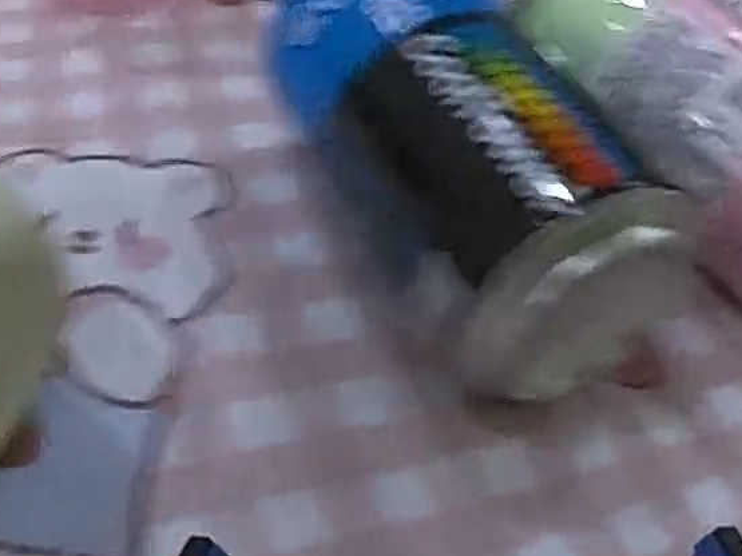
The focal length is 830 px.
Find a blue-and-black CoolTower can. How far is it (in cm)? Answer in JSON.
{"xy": [528, 246], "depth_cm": 14.7}
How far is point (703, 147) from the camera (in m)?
0.212
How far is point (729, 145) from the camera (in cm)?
20.7
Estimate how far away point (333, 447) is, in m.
0.172
